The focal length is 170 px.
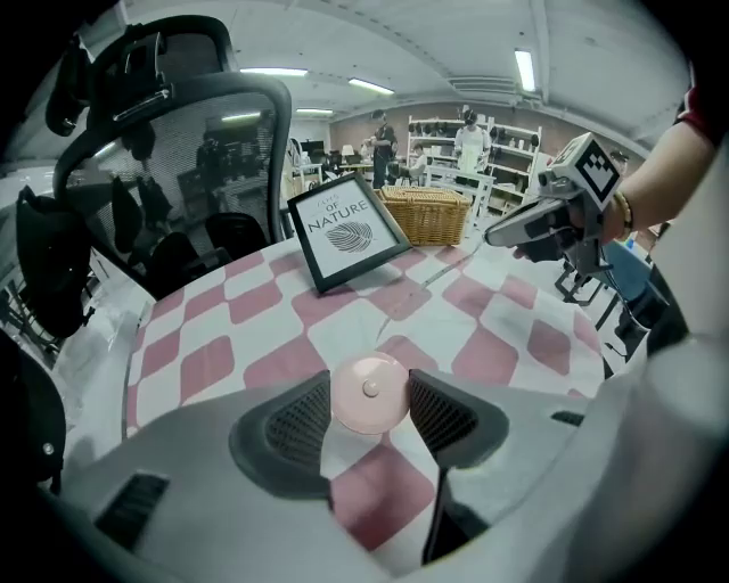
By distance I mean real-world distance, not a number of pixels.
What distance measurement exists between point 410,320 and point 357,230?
0.160 meters

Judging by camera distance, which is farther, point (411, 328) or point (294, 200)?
point (294, 200)

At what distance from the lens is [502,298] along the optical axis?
0.231 meters

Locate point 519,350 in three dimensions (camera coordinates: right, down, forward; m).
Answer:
(0.187, 0.077, 0.163)

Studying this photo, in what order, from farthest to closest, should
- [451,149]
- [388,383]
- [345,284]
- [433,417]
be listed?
[451,149] → [345,284] → [388,383] → [433,417]

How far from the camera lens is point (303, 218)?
0.917 feet

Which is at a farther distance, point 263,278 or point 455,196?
point 455,196

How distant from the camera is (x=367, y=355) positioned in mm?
114

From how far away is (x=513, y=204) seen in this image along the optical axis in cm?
270.5

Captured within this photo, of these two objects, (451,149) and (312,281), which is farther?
(451,149)

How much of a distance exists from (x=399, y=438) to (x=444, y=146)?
484.1 centimetres

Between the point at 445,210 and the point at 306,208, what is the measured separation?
0.865 feet

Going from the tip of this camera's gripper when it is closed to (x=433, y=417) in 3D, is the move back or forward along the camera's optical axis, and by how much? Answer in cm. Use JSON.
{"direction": "back", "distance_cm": 2.7}

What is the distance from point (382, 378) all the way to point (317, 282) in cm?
17.1

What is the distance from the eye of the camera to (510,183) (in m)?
2.576

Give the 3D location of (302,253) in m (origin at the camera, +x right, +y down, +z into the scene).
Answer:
(-0.132, -0.071, 0.334)

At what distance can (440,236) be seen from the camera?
340 millimetres

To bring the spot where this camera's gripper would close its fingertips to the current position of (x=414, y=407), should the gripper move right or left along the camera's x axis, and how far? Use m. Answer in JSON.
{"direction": "right", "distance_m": 0.024}

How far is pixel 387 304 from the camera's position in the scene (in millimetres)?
229

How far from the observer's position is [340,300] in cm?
23.7

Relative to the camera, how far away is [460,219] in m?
0.312

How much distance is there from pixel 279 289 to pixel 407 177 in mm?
4370

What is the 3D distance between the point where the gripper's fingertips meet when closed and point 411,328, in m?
0.100

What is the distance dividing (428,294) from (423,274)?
0.048m

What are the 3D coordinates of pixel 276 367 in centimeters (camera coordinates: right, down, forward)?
(-9.6, 8.4, 16.0)

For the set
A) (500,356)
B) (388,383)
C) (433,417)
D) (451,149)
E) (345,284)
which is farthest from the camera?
(451,149)

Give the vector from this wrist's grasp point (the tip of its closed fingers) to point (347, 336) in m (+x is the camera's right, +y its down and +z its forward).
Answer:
(-0.030, 0.002, 0.082)
